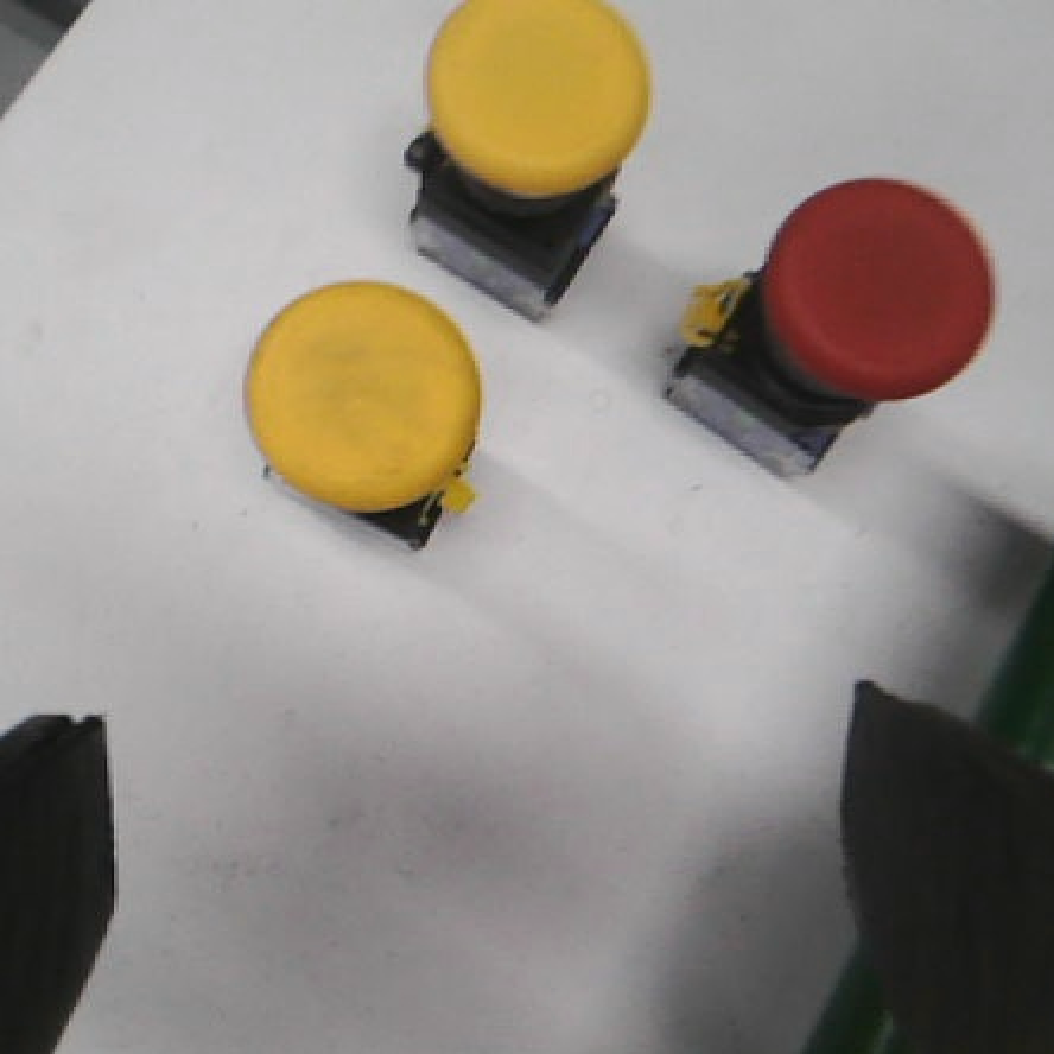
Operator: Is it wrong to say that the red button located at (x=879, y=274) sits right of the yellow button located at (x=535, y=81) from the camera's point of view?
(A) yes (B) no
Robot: (B) no
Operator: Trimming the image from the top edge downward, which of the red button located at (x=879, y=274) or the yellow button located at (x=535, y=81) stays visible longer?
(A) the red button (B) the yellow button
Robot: (A) the red button
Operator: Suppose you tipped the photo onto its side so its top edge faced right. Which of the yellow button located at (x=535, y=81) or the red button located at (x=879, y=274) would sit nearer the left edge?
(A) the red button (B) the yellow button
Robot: (A) the red button
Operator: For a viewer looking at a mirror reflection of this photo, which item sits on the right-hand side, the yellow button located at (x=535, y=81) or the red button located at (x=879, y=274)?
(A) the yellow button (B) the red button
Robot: (A) the yellow button
